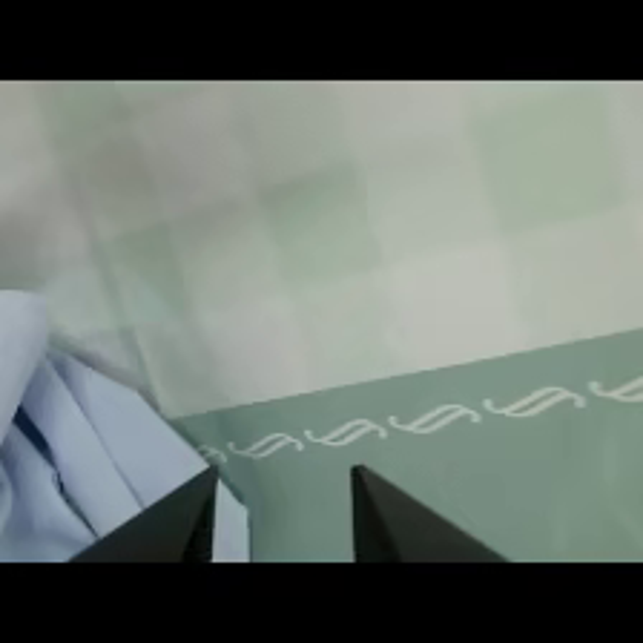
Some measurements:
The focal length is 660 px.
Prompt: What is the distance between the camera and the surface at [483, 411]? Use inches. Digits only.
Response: 9.5

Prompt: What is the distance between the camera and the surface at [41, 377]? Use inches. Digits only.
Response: 11.2

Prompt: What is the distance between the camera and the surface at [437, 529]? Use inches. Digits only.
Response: 5.8

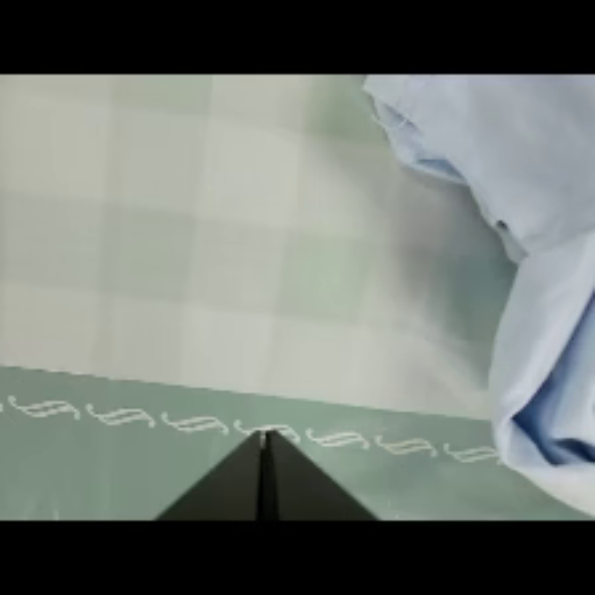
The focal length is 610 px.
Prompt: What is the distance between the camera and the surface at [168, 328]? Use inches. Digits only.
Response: 11.2

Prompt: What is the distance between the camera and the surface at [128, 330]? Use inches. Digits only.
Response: 11.2

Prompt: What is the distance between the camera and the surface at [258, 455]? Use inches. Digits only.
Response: 6.8

